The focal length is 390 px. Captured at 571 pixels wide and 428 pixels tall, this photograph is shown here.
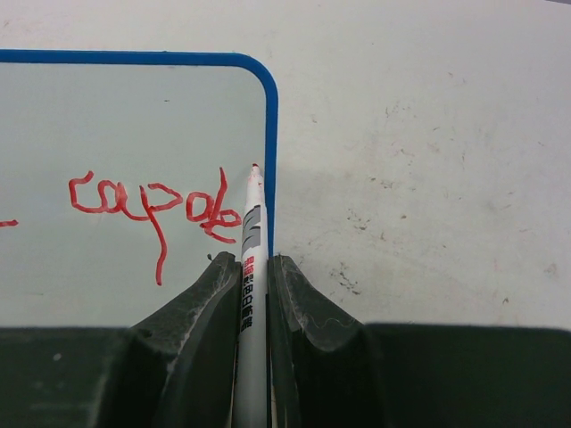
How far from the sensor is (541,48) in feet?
1.553

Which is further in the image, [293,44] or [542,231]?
[293,44]

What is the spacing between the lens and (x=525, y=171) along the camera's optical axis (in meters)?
0.389

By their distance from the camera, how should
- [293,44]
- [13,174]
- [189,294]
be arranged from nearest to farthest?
[189,294]
[13,174]
[293,44]

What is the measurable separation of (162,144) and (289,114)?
22.8 centimetres

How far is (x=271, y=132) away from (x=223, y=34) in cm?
31.8

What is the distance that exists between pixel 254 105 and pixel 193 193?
58 millimetres

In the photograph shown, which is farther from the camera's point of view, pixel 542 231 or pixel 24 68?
pixel 542 231

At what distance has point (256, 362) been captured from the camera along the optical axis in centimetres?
10.5

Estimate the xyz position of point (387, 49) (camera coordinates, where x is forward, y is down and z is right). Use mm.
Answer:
(457, -192, 118)

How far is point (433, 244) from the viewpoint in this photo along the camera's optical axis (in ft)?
1.138

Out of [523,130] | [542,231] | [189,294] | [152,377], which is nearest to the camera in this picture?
[152,377]

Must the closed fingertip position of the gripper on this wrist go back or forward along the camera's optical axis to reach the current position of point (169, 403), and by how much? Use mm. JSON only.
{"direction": "back", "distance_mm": 103}

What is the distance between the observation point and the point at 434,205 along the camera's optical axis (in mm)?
365

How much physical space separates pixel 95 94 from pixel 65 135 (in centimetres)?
2.8

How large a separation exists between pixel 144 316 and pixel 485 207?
0.310 metres

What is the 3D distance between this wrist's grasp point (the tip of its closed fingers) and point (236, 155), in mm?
71

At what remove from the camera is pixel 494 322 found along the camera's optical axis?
1.048 feet

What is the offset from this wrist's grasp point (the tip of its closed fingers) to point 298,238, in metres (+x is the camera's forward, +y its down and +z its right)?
(0.192, 0.003, 0.023)

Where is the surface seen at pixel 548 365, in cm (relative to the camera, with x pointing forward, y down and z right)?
(3.2, 1.2, 2.1)

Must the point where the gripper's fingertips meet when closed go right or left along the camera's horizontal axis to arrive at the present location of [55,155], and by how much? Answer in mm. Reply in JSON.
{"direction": "left", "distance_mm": 108}

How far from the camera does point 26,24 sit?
44.4cm

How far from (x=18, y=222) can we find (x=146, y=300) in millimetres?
86

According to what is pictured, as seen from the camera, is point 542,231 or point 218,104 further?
point 542,231

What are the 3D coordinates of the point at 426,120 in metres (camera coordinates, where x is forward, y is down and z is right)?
(0.410, -0.097, 0.145)

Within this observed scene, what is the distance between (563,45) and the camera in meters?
0.478

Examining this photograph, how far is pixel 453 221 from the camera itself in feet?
1.177
